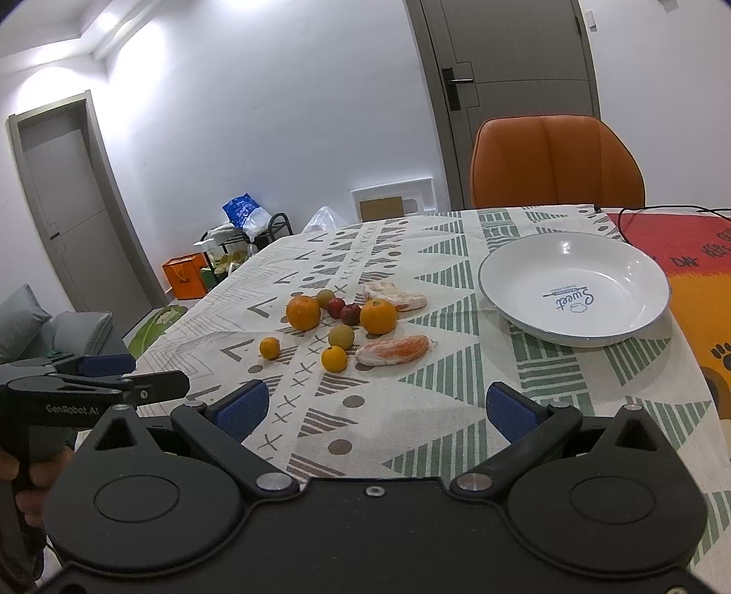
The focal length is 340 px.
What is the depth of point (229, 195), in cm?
206.0
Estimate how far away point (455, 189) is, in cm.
171.4
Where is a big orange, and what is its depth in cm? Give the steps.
Location: (303, 310)
Opposite edges: (303, 295), (303, 331)
Apparent span = 331 - 295 = 36 px
Real span ≈ 4.1 cm
Depth = focal length × real span / apparent span = 340 × 4.1 / 36 = 38.7 cm
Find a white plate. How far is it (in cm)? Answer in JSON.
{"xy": [572, 289], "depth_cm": 32.7}
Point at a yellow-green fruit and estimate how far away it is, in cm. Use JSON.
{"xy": [341, 337], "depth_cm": 33.9}
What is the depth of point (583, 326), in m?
0.277
